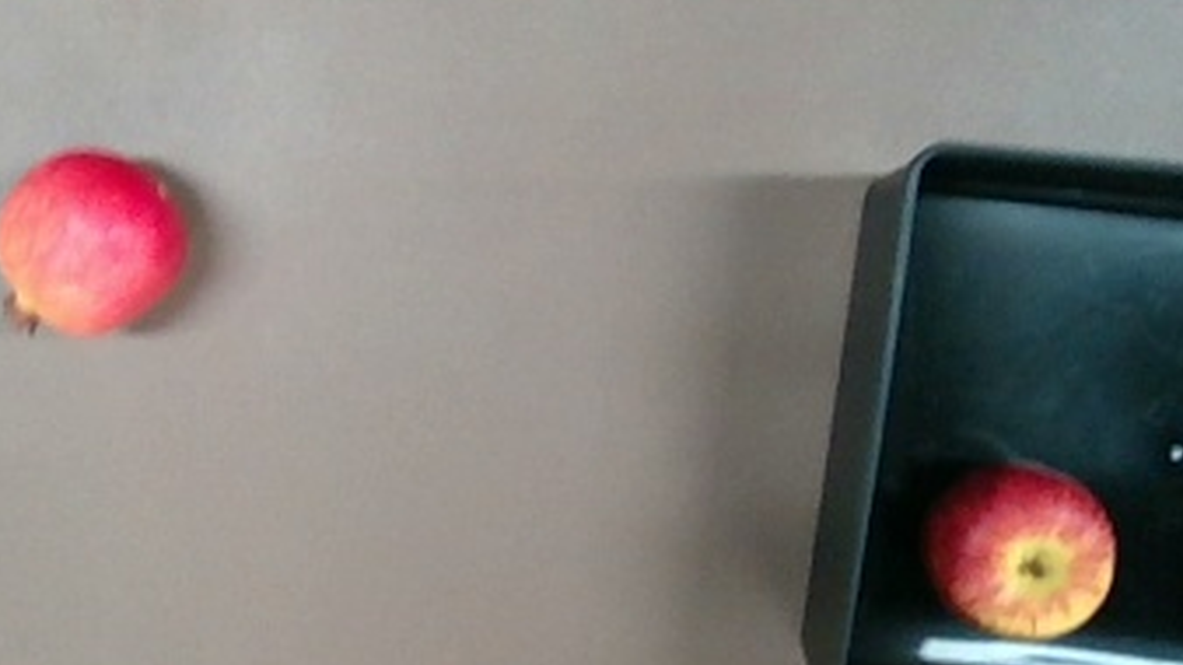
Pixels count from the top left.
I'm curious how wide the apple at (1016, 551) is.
73 millimeters

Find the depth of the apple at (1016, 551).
547 millimeters

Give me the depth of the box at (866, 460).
527 millimeters

